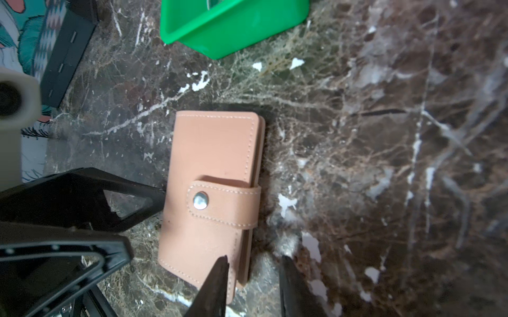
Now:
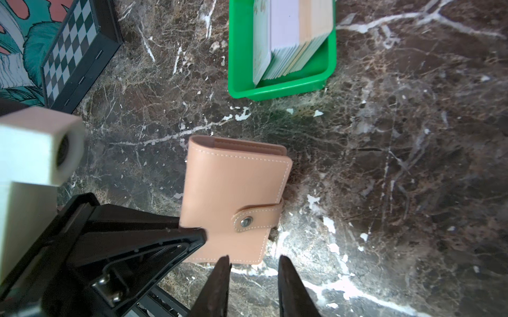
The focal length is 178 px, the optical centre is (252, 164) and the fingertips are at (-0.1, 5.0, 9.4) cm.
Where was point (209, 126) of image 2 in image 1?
[165, 104]
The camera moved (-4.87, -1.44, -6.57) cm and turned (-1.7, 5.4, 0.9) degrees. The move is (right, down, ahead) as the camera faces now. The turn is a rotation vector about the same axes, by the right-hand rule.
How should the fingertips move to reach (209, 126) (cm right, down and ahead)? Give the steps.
In image 1: (165, 104)
Lens distortion: small
With the camera's turn undone = (165, 104) rotated by (1.7, -5.4, -0.9) degrees = (141, 96)
Disparity in x = 141 − 209 = -68 px
Pixels from centre = 141 − 252 = -111 px
Depth = (focal length × move right − pixels from centre × move ahead) ÷ disparity = (178 × (-4.87) − (-111) × (-6.57)) ÷ (-68) = (-866.86 − 729.27) ÷ (-68) = -1596.13 ÷ (-68) = 23.5 cm
Right of the camera ≈ -5.7 cm
Down from the camera ≈ -4.6 cm
From the fingertips = (right, down, depth) − fingertips = (-5.7, -4.6, 23.5) − (-0.1, 5.0, 9.4) = (-5.6, -9.6, 14.1) cm
If I closed now, would that point be between the fingertips? no
